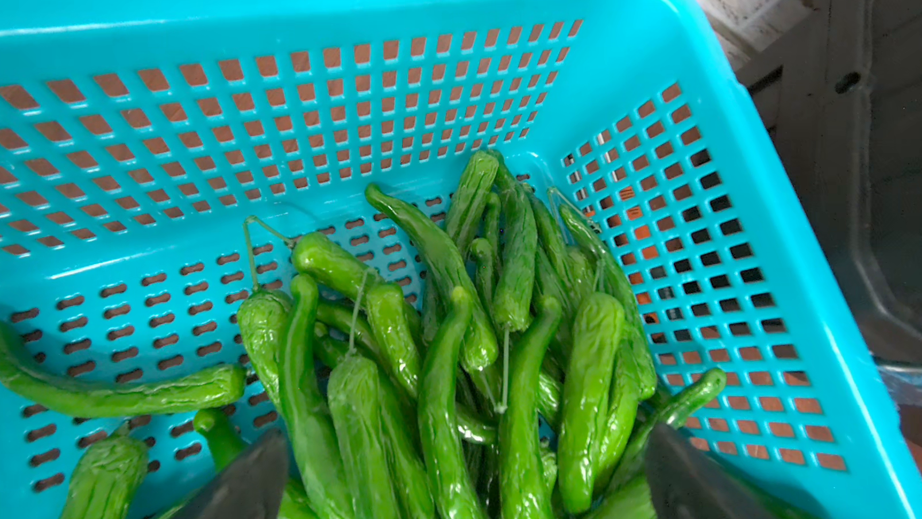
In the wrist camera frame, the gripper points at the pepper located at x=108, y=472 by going down.
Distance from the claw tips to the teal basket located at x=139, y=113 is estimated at 5.8 inches.
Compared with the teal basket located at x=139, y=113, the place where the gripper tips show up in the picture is lower.
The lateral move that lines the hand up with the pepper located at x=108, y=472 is 5.2 inches left.
